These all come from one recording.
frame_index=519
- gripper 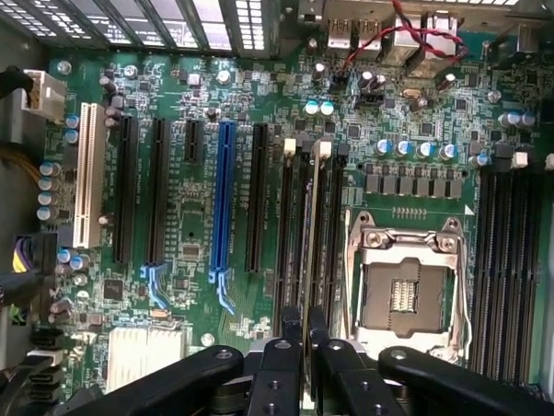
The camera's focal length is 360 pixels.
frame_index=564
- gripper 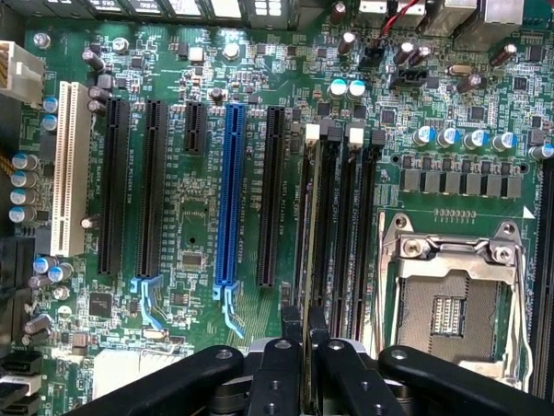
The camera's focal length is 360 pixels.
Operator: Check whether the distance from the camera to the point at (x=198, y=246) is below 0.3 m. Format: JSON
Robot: {"answer": true}
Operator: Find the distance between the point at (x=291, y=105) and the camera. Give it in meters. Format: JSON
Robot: {"answer_m": 0.188}
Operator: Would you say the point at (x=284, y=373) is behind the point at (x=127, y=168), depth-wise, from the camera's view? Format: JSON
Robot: {"answer": false}
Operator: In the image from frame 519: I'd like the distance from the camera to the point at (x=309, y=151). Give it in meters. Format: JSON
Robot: {"answer_m": 0.207}
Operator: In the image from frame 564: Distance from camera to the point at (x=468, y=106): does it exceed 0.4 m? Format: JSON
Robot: {"answer": false}
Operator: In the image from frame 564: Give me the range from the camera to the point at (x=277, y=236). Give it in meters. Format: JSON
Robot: {"answer_m": 0.186}
